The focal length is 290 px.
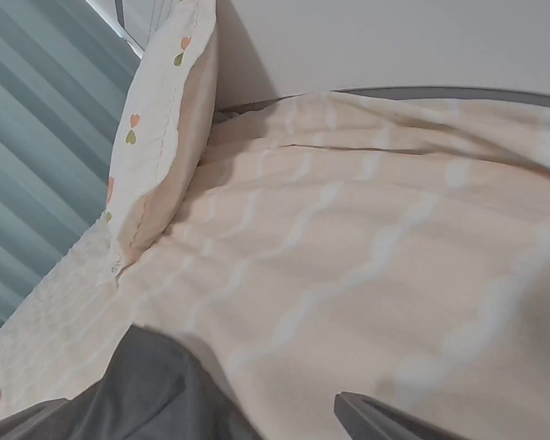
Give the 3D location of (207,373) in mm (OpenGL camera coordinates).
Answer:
(-39, -96, -160)

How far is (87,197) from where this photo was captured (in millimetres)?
1169

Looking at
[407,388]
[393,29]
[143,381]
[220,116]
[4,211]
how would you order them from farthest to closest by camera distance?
[4,211], [220,116], [393,29], [143,381], [407,388]

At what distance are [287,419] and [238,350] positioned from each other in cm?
5.8

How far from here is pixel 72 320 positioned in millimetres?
353

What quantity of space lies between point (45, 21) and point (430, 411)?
1568mm

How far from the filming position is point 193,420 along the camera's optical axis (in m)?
0.124

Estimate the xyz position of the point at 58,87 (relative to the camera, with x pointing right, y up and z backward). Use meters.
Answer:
(-0.896, 0.623, -0.972)

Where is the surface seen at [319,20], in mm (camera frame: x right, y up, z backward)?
(52, 193, -260)

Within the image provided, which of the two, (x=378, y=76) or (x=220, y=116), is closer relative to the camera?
(x=378, y=76)

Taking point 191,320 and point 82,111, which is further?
point 82,111

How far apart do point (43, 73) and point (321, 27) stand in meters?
1.291

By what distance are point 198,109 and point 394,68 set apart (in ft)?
0.789

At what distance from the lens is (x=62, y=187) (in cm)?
109.3

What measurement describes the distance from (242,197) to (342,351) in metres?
0.218

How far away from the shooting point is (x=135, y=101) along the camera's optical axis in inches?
14.47

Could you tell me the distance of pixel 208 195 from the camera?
37.7 cm

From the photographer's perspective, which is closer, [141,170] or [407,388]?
[407,388]

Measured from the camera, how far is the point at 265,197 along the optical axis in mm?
296

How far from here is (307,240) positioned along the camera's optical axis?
215 mm

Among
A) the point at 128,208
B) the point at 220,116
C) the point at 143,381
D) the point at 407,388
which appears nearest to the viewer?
the point at 407,388

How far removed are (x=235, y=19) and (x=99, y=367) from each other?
1.505 feet

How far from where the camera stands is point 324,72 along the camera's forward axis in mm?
319
